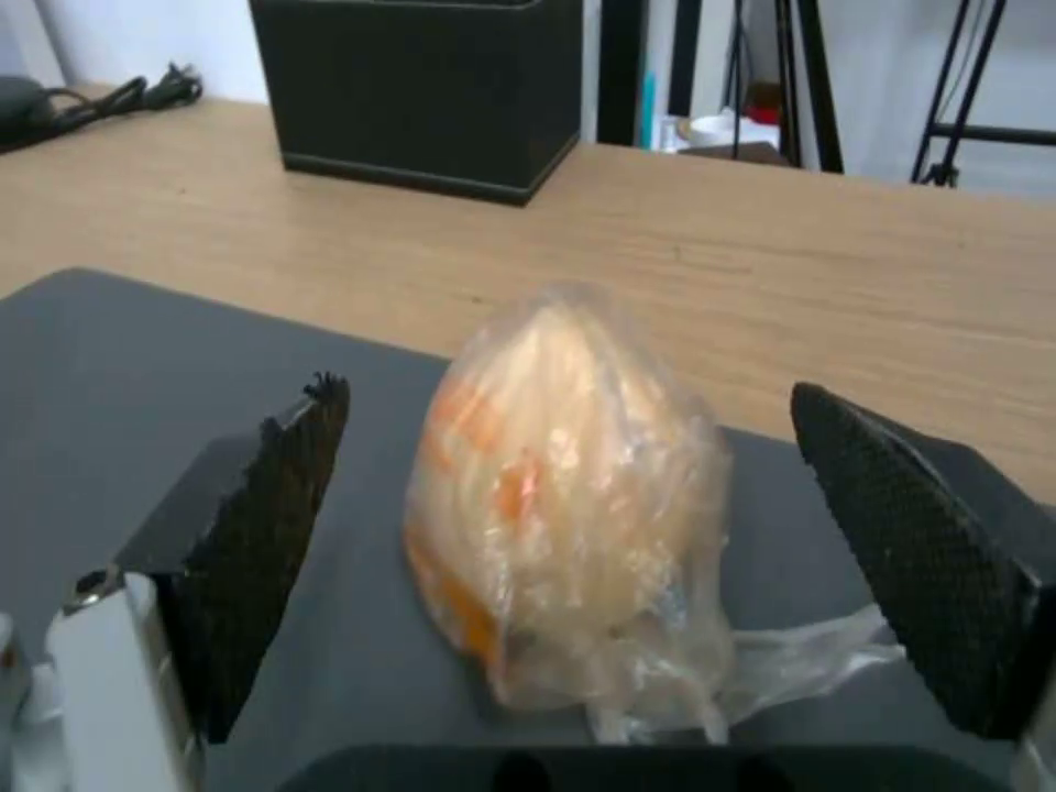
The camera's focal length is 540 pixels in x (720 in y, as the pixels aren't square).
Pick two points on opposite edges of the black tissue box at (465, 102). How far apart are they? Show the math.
True span ≈ 22.0 cm
Edge pixels: (271, 102), (580, 102)
Span in the image = 580 − 271 = 309 px
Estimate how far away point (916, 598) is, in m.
0.086
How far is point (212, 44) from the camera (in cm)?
53.3
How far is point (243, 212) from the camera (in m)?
0.348
